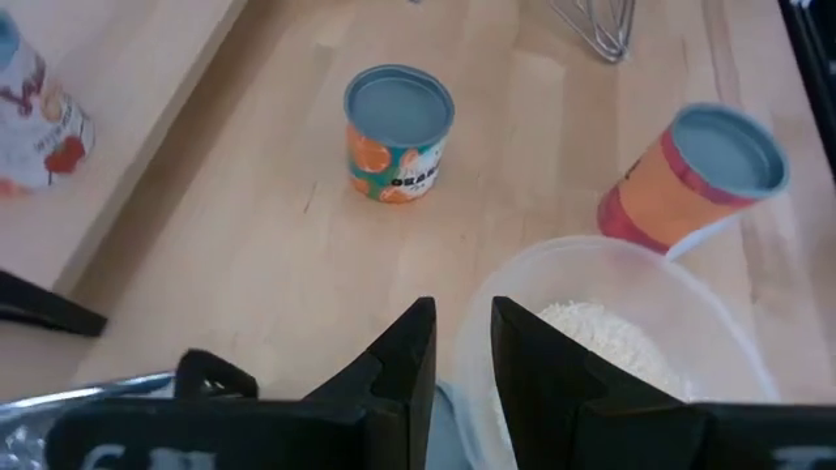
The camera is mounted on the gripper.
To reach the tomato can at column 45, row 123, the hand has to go left.
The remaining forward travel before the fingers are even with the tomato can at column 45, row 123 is 0.096 m.
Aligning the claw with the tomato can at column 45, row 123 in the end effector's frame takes 0.179 m left and 0.040 m up.
